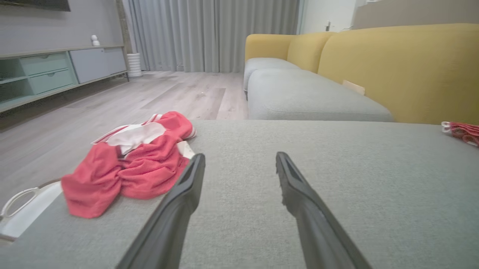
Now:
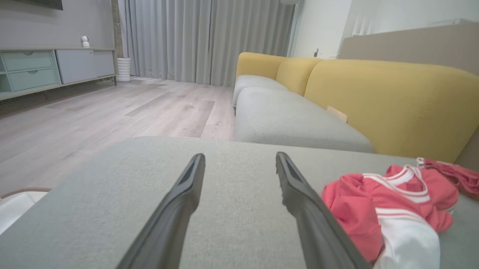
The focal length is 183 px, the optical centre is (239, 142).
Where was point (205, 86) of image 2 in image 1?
[215, 74]
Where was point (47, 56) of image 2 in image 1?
[62, 57]
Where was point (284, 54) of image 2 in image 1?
[294, 32]
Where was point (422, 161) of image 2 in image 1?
[447, 125]
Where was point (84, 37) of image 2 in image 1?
[94, 36]
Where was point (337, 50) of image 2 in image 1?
[351, 21]
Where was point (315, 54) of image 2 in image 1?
[326, 28]
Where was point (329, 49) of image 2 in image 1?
[341, 21]
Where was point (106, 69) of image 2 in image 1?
[117, 66]
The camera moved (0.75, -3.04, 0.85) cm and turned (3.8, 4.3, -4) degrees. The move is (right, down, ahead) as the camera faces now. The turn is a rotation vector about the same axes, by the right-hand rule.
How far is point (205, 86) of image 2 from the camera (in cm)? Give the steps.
Same point in image 1: (215, 74)
Lens distortion: small
Corrected for the turn = (215, 74) rotated by (-3.8, -4.3, 4) degrees = (206, 85)
Disparity in x = 206 - 205 = 1 px, too small to triangulate
Depth by eye: about 344.7 cm
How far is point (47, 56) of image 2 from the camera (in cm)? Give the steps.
Same point in image 1: (62, 57)
Lens distortion: too large to triangulate
Depth by eye: about 155.7 cm
